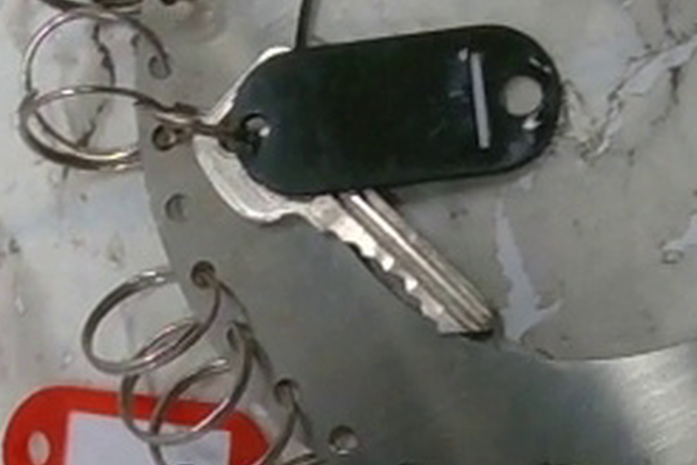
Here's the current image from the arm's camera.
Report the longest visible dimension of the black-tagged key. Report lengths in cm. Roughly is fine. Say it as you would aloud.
Five centimetres.
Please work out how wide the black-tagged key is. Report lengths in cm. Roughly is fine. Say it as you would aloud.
Two centimetres.
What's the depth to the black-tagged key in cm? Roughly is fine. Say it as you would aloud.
Sixteen centimetres.
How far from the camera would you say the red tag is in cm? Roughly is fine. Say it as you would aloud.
Eighteen centimetres.
